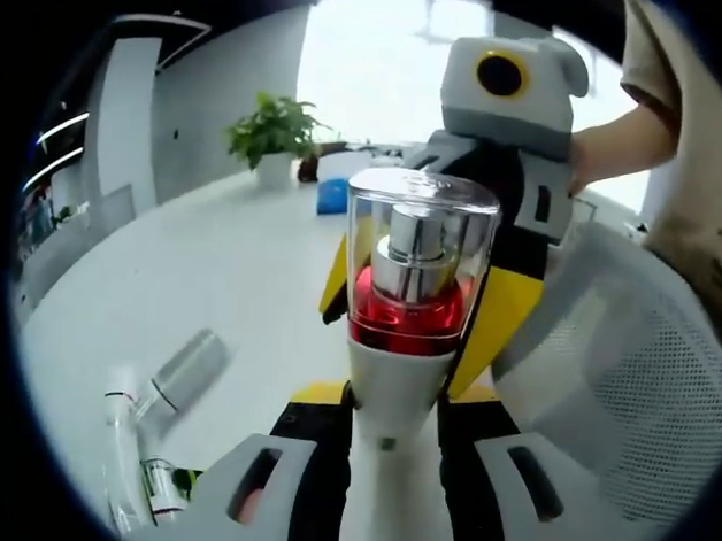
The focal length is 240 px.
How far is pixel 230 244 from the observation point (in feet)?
1.357

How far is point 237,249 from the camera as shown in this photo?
393 millimetres

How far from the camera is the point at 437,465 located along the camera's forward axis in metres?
0.122

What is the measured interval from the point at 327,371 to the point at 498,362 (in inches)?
6.45

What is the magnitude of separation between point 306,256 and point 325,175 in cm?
26.4

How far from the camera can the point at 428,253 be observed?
0.191 feet

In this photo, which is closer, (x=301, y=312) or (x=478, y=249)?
(x=478, y=249)

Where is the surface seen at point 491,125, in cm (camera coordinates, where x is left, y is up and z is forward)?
(-6.7, 7.8, 9.9)

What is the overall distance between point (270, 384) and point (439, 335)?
173mm

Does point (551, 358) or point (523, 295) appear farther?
point (551, 358)

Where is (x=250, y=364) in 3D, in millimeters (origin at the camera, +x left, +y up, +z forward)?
(105, -85, 197)

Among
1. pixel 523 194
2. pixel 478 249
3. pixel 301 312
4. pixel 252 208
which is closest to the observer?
pixel 478 249

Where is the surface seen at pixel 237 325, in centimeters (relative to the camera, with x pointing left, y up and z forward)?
(13.8, -5.9, 24.0)

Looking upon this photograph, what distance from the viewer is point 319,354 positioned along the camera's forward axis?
0.703 feet

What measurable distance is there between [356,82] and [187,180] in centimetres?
213.2

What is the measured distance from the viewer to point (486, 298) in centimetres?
7.3

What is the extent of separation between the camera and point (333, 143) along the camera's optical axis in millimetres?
961

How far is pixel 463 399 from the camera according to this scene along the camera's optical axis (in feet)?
0.255

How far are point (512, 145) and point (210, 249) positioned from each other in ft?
1.536

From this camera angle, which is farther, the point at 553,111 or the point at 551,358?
the point at 551,358

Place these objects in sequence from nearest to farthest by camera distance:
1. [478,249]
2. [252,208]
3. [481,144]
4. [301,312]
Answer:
[478,249], [481,144], [301,312], [252,208]

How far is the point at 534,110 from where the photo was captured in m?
0.075

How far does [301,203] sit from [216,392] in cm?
53.8
